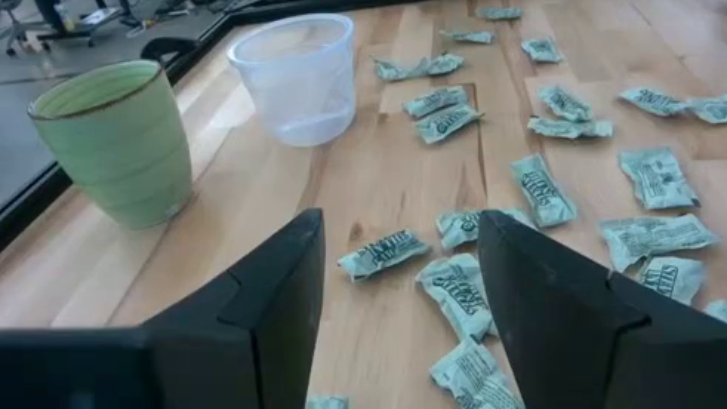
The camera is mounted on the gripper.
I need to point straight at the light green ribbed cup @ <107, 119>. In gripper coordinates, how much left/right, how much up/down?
15.1 cm to the left / 2.0 cm down
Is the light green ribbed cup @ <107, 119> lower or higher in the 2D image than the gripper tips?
higher
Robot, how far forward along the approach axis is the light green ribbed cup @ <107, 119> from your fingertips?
15.8 cm
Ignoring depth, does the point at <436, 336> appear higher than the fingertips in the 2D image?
no
